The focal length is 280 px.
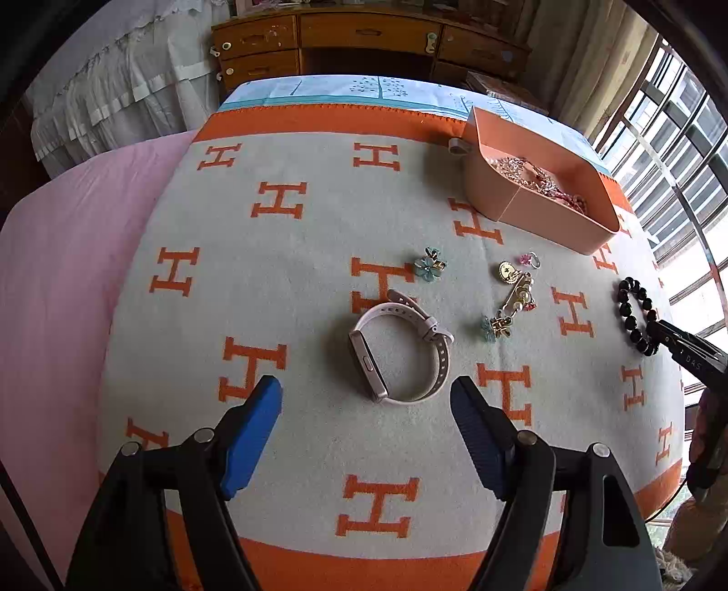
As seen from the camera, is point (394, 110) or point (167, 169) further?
point (167, 169)

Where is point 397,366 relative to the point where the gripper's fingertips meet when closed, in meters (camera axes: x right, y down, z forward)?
(0.023, 0.002, 0.045)

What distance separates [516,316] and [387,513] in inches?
6.56

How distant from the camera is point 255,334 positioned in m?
0.178

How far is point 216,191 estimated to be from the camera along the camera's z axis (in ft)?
0.743

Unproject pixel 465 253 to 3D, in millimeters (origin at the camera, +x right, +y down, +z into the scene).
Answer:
(82, -43, 210)

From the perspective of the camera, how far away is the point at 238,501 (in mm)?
136

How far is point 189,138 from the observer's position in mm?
445

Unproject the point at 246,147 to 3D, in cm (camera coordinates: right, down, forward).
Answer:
(-12.7, -17.8, 25.2)

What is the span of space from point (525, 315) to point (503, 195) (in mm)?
100

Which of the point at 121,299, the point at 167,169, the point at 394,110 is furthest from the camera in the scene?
the point at 167,169

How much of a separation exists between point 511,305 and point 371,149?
0.201 metres

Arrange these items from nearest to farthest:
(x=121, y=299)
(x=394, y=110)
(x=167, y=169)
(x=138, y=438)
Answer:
(x=138, y=438)
(x=121, y=299)
(x=394, y=110)
(x=167, y=169)

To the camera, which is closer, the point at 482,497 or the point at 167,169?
the point at 482,497

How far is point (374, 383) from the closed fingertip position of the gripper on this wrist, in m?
0.020

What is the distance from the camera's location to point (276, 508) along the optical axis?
13.7 centimetres

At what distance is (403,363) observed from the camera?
6.94 inches

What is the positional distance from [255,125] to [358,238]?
219 mm

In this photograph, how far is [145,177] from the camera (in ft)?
1.320

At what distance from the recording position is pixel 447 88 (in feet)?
1.119

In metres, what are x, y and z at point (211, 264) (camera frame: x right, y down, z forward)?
(-0.119, -0.035, 0.197)

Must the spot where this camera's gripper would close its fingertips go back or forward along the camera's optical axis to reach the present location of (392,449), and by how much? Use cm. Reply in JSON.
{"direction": "forward", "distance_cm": 2.5}

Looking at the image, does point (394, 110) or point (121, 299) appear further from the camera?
point (394, 110)

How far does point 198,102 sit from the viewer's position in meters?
0.775

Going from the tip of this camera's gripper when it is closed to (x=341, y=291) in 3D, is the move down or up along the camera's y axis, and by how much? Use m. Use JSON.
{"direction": "up", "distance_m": 0.046}

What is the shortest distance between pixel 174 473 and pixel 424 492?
14.5 centimetres

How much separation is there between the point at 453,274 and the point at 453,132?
0.682 feet
